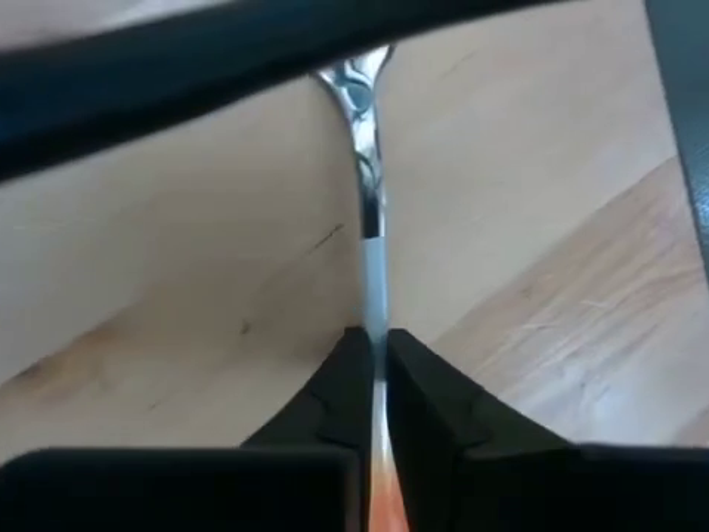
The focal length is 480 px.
> Distance from the fork @ x=368, y=222 to the spot at x=340, y=152?
~0.016 m
> What depth would a depth sensor at the camera report for the spot at x=694, y=192?
~0.144 m
> Determine the distance from the spot at x=299, y=379 to the spot at x=424, y=441.
~0.044 m
> Now find how far the spot at x=694, y=192 is from the spot at x=285, y=432.
~0.143 m
> How far away does the fork @ x=368, y=222 sit from the point where this was shot?
~0.106 m
